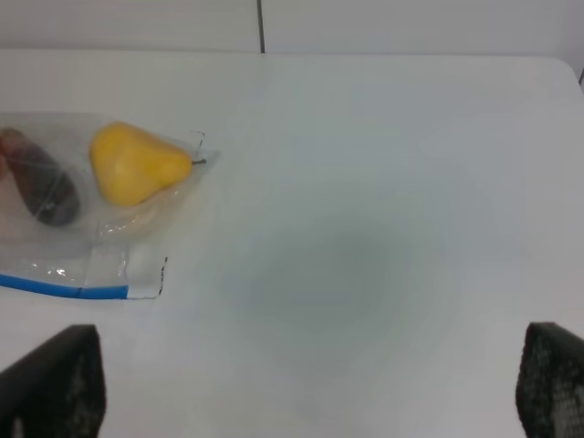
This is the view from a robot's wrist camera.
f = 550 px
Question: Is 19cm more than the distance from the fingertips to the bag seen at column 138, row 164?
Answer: no

